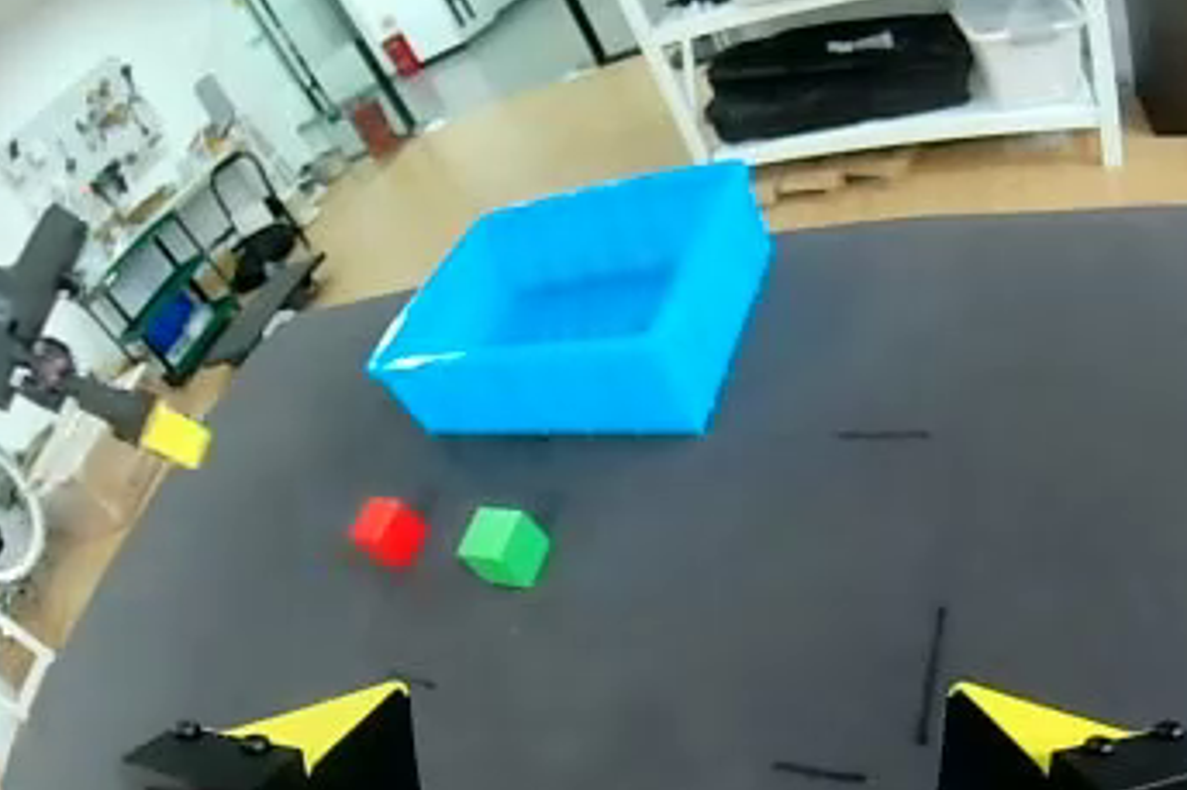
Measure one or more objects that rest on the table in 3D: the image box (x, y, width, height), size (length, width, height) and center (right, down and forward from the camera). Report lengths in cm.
- green cube: [459, 507, 90, 83]; [3.6, 3.3, 2.8]; [-4.5, 8.2, 37.3] cm

